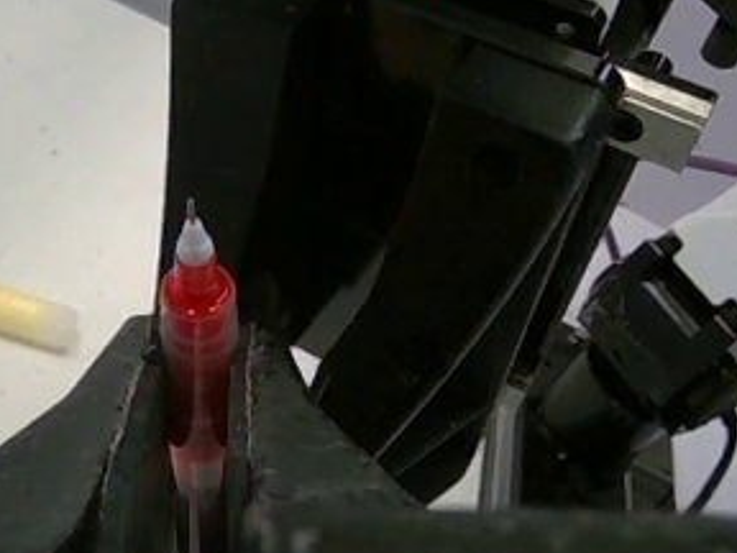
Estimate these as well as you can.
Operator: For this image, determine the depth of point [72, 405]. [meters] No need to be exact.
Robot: It's roughly 0.10 meters from the lens.
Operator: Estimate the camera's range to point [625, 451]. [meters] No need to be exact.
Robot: 0.59 meters.
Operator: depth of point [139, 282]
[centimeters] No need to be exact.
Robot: It's roughly 55 centimeters from the lens.
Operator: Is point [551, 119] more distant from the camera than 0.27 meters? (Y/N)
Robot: N.
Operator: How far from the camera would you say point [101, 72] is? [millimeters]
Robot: Its depth is about 662 millimeters.
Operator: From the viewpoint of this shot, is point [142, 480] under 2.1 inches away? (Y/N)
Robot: N.
